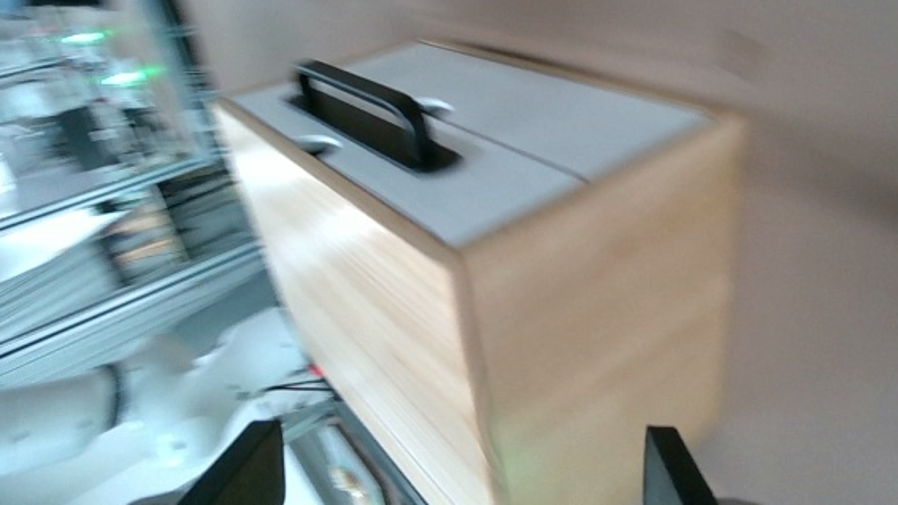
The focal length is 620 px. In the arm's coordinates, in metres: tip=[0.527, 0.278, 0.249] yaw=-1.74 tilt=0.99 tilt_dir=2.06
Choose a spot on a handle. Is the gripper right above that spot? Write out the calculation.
Handle: at (405, 143)
Where the gripper would land: (875, 134)
Gap right in the picture: about -0.178 m
Gap up in the picture: about -0.025 m
Picture right, in the arm's axes = (cos(yaw), sin(yaw)) = (cos(-1.74), sin(-1.74)) = (-0.168, -0.986)
Picture up, in the arm's axes = (-sin(yaw), cos(yaw)) = (0.986, -0.168)
Move = gap right * picture right + gap up * picture up = -0.178 * (-0.168, -0.986) + (-0.025) * (0.986, -0.168) = (0.005, 0.180) m
Target = tip + move = (0.527, 0.278) + (0.005, 0.180) = (0.532, 0.458) m
Distance to move = sqrt(0.005^2 + 0.180^2) = 0.180 m
Lined up (within 0.02 m)? 0.180 >= 0.02, so no
